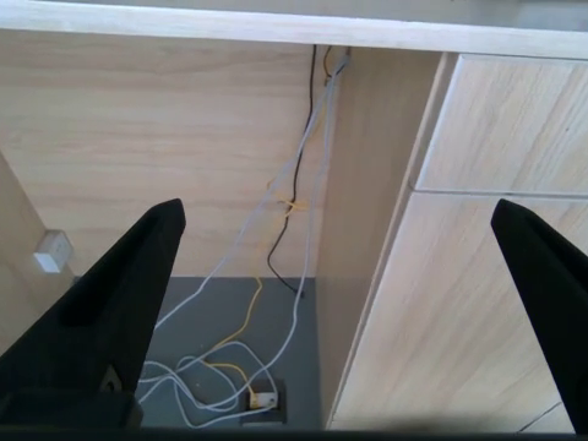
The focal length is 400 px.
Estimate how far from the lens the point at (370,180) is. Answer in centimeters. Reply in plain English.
Looks like 56.0 centimetres.
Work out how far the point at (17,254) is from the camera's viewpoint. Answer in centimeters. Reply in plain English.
102.5 centimetres, roughly.
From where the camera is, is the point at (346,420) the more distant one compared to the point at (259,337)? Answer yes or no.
No.
